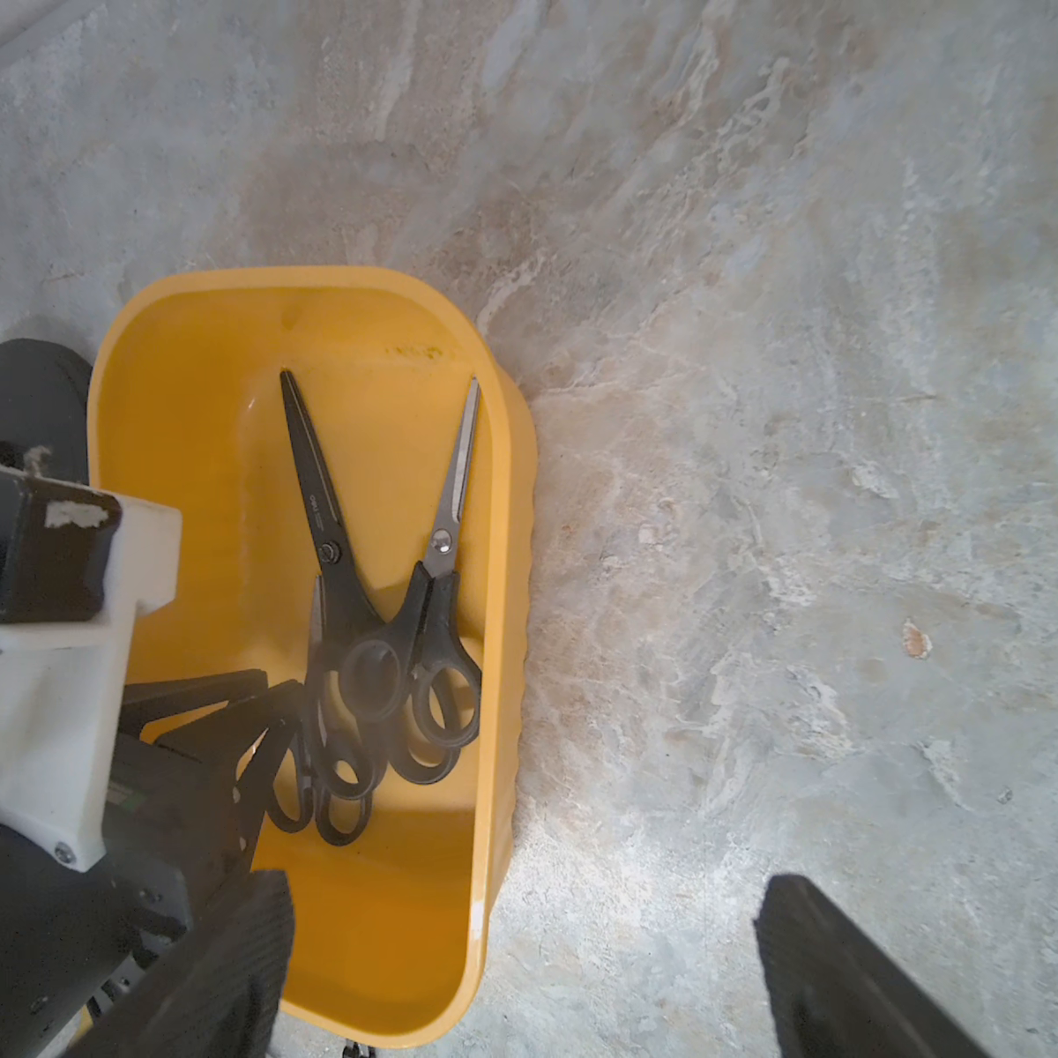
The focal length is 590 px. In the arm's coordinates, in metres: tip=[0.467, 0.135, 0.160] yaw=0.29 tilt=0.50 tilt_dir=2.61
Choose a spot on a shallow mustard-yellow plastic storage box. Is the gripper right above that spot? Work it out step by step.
Shallow mustard-yellow plastic storage box: at (381, 350)
Spot straight below the gripper: (655, 662)
Offset right in the image ≈ -0.112 m
Offset up in the image ≈ 0.115 m
Image right, in the arm's axes = (cos(yaw), sin(yaw)) = (cos(0.29), sin(0.29)) = (0.958, 0.286)
Image up, in the arm's axes = (-sin(yaw), cos(yaw)) = (-0.286, 0.958)
Move = offset right * image right + offset up * image up = -0.112 * (0.958, 0.286) + 0.115 * (-0.286, 0.958) = (-0.140, 0.078) m
New position = tip + move = (0.467, 0.135) + (-0.140, 0.078) = (0.327, 0.213) m
Length of the move = sqrt((-0.140)^2 + 0.078^2) = 0.160 m
Lined up (within 0.02 m)? 0.160 >= 0.02, so no
